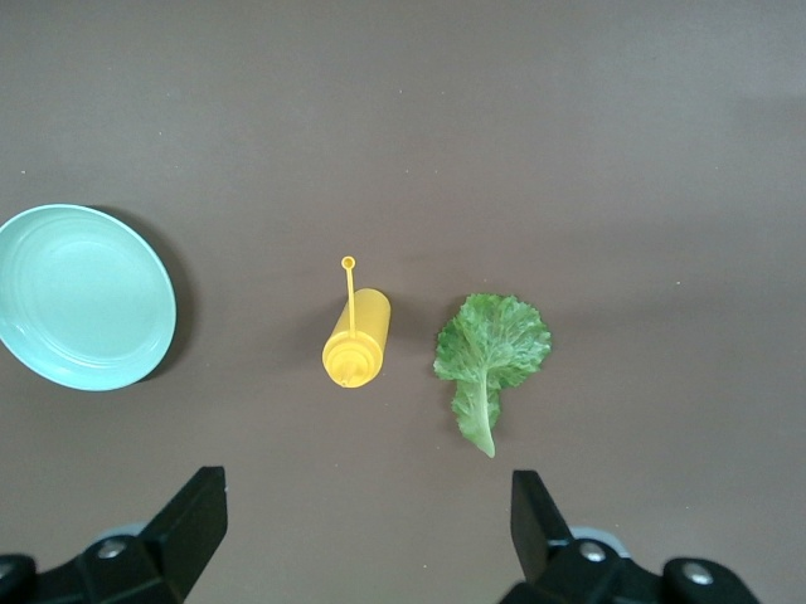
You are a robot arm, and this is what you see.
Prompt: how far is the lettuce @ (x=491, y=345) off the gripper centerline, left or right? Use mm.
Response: 103 mm right.

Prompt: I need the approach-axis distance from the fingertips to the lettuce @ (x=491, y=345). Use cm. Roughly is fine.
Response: 34 cm.

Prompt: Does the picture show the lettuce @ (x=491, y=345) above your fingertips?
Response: Yes.

